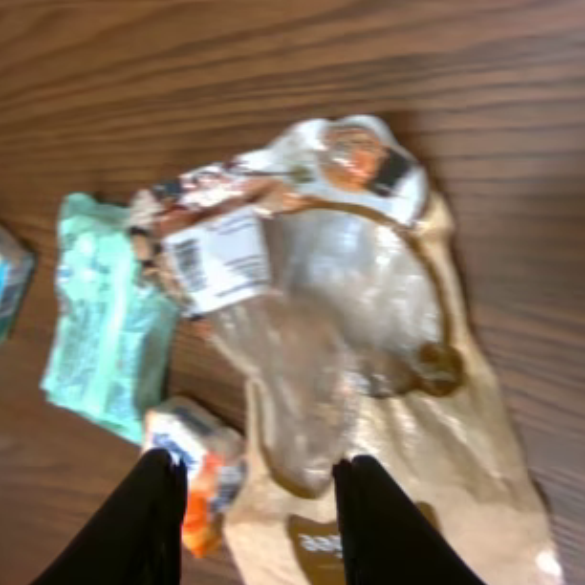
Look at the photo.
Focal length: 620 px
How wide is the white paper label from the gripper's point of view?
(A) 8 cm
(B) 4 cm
B
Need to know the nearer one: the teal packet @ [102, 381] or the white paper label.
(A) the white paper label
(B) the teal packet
A
